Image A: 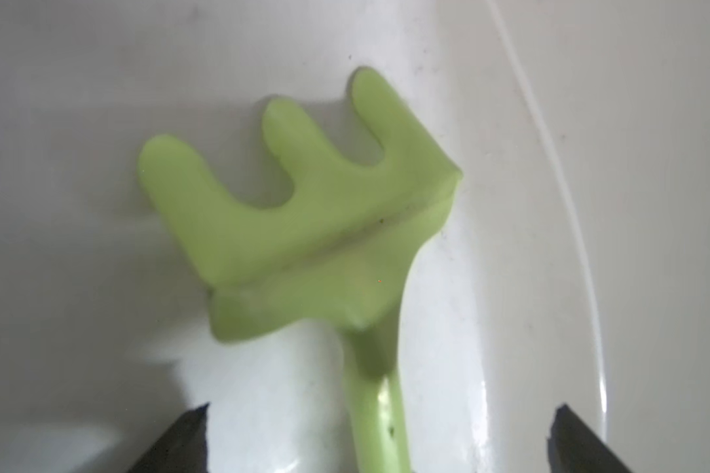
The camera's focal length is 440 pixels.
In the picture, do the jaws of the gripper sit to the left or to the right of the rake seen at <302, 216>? Right.
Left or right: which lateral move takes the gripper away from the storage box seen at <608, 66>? Left.
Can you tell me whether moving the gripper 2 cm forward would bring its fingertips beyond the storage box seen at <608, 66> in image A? No.
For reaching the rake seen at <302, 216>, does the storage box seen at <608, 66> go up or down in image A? Down.
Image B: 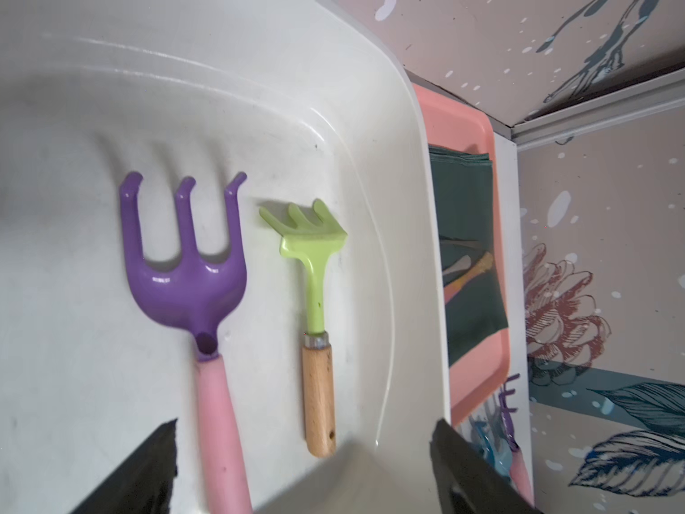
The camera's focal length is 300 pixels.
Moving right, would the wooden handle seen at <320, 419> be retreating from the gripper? Yes.
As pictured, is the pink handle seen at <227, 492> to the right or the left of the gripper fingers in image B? Left.
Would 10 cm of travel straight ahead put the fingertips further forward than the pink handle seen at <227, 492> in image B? Yes.
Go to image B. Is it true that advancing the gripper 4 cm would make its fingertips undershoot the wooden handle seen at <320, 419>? Yes.
